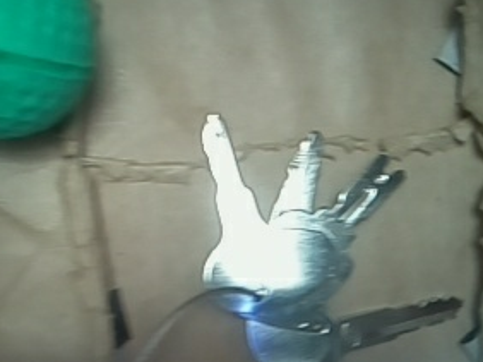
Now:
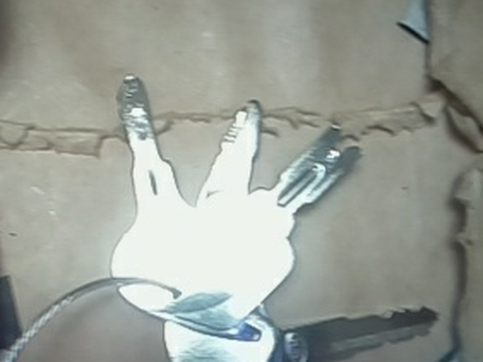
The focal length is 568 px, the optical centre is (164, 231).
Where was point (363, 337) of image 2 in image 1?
[405, 322]
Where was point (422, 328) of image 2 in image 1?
[450, 313]
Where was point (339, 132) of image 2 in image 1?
[387, 157]
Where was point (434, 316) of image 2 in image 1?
[459, 303]
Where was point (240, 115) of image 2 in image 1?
[304, 144]
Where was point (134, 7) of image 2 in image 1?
[213, 54]
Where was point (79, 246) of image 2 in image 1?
[176, 260]
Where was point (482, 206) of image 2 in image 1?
out of view
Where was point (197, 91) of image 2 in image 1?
[268, 125]
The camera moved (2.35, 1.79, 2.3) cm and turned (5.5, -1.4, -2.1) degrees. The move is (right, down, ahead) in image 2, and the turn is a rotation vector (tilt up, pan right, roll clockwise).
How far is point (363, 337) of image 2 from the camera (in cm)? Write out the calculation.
Same point in image 1: (405, 322)
Lens distortion: small
With the camera's turn undone = (405, 322) rotated by (-5.5, 1.4, 2.1) degrees = (422, 390)
Parallax in x = 422 - 363 = 59 px
Pixels from centre = 422 - 164 = 258 px
Depth = (focal length · move right - pixels from centre · move ahead) / parallax = (568 · 2.35 - 258 · 2.3) / 59 = (1334.8 - 593.4) / 59 = 741.4 / 59 = 12.6 cm
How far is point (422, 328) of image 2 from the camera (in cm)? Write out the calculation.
Same point in image 1: (450, 313)
Lens distortion: too large to triangulate
Estimated depth ≈ 12.2 cm
